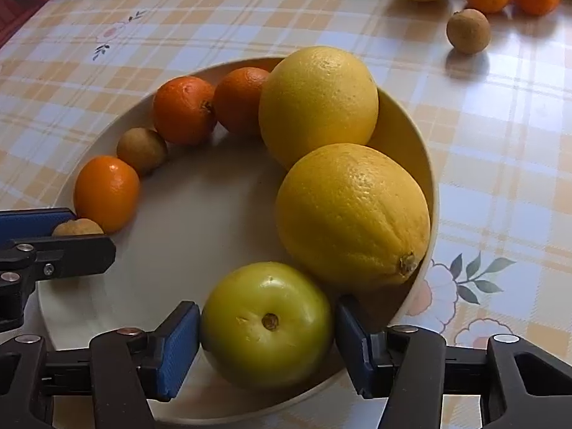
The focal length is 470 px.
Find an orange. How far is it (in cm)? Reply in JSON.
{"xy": [105, 194], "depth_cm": 22.7}
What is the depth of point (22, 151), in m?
0.33
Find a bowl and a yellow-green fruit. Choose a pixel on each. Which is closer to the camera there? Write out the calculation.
Bowl: at (202, 222), depth ≈ 23.4 cm
Yellow-green fruit: at (353, 222), depth ≈ 15.1 cm
Comparison: 15.1 < 23.4
Closer: yellow-green fruit
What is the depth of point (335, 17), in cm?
31.1
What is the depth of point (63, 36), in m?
0.43
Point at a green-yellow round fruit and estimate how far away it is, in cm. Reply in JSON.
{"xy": [267, 323], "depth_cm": 13.1}
